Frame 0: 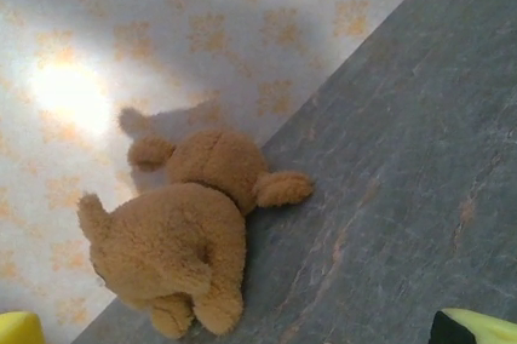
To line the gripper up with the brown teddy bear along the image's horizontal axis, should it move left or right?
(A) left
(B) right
(A) left
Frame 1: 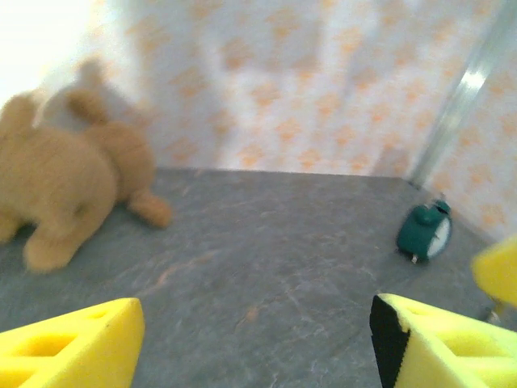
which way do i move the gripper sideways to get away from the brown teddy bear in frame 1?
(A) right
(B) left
(A) right
